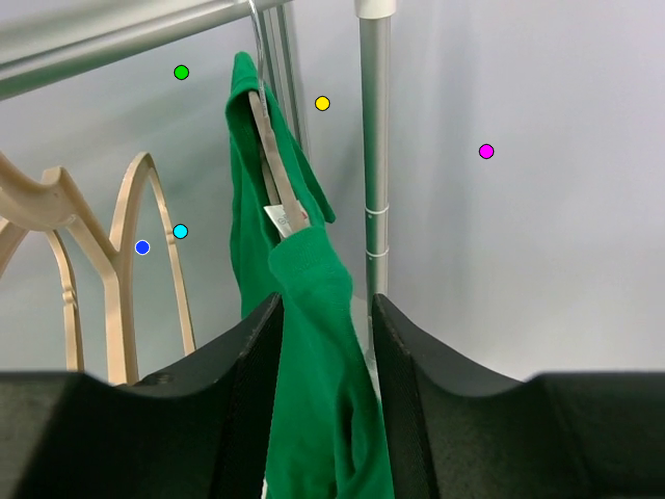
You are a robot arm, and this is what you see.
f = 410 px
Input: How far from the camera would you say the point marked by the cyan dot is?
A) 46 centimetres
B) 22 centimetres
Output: A)
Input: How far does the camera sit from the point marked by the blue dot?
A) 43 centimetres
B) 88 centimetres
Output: A)
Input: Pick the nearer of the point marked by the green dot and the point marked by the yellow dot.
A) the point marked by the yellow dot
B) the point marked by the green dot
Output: B)
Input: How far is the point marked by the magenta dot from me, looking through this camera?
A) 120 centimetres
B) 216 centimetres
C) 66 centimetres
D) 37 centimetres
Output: D)
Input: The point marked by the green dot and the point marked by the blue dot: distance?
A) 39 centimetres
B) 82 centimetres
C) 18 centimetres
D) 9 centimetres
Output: C)
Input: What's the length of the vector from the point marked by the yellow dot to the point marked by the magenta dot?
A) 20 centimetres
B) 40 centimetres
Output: A)
